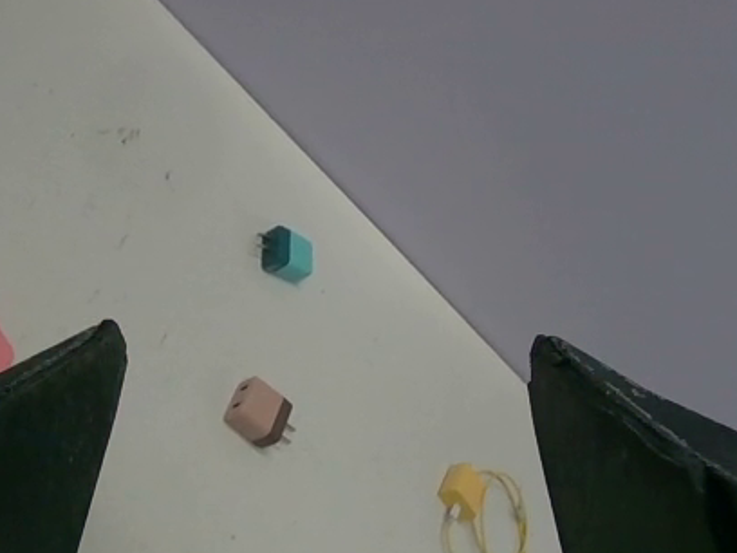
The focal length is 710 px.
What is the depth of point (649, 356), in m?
0.88
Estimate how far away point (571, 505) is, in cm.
12.0
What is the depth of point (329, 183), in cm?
81.3
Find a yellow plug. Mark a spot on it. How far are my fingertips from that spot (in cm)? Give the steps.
Where the fingertips would meet: pixel (324, 347), depth ≈ 14.9 cm
Yellow plug: pixel (461, 488), depth ≈ 73.4 cm
Ahead = object depth - fingertip depth = 73.4 - 14.9 = 58.5 cm
Right of the fingertips ≈ 11.9 cm
Down from the fingertips ≈ 21.7 cm
Distance = √(ahead² + right² + down²) = √(58.5² + 11.9² + 21.7²) = 63.5 cm
